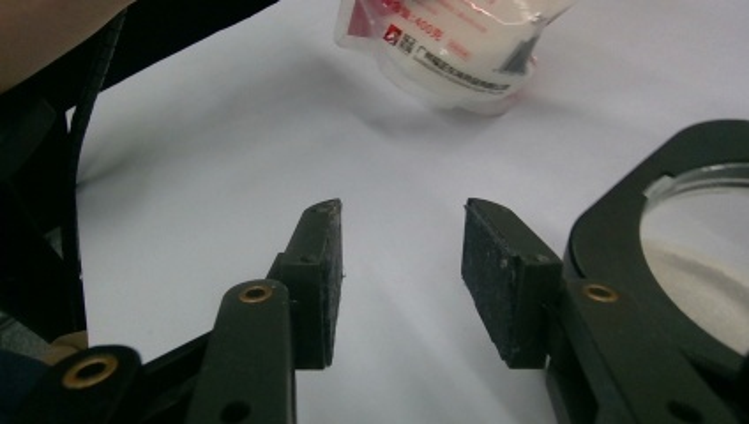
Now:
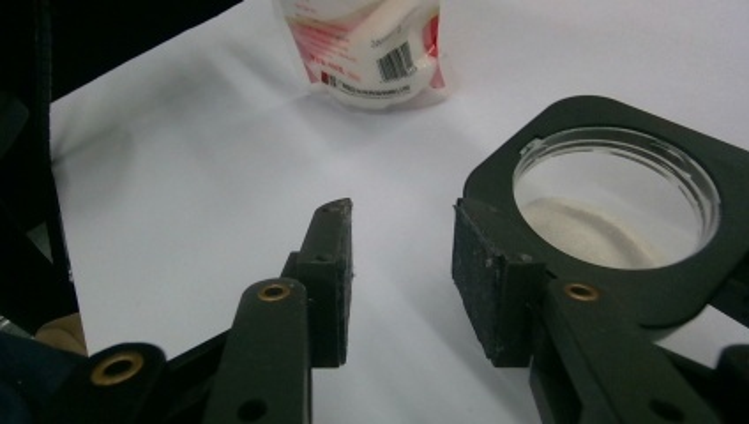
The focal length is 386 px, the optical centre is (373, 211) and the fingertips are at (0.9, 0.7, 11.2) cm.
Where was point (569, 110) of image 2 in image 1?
[710, 139]
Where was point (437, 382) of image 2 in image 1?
out of view
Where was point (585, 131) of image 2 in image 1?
[734, 169]
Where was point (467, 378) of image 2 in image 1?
out of view
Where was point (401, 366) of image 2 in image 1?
out of view
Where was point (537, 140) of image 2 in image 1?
[669, 178]
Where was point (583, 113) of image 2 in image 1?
[730, 146]
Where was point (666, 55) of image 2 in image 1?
out of view
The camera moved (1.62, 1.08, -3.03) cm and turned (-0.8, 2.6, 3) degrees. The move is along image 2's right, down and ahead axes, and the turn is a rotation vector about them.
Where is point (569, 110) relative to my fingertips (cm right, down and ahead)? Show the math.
Same point in image 1: (710, 139)
Lens distortion: small
With the camera's turn undone = (710, 139) rotated by (0.8, -2.6, -3) degrees = (677, 120)
Parallax in x = 677 - 569 = 108 px
Pixels from centre = 677 - 373 = 304 px
Depth = (focal length * move right - pixels from centre * move ahead) / parallax = (386 * 1.62 - 304 * (-3.03)) / 108 = (625.32 - (-921.12)) / 108 = 1546.44 / 108 = 14.3 cm
Right of the camera = (x - centre x) * depth / focal length = (569 - 373) * 14.3 / 386 = 7.3 cm
Down from the camera = (y - centre y) * depth / focal length = (110 - 211) * 14.3 / 386 = -3.7 cm
From the fingertips = (right, down, depth) - fingertips = (7.3, -3.7, 14.3) - (0.9, 0.7, 11.2) = (6.4, -4.4, 3.1) cm
Would closing now pinch that exact spot? no
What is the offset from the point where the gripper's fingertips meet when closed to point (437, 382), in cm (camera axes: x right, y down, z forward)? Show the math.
Same point in image 1: out of view, so can't triangulate
Depth ~ 17.4 cm
Right of the camera = (x - centre x) * depth / focal length = (437 - 373) * 17.4 / 386 = 2.9 cm
Down from the camera = (y - centre y) * depth / focal length = (382 - 211) * 17.4 / 386 = 7.7 cm
From the fingertips = (right, down, depth) - fingertips = (2.9, 7.7, 17.4) - (0.9, 0.7, 11.2) = (2.0, 7.0, 6.2) cm
Would closing now pinch that exact spot? no
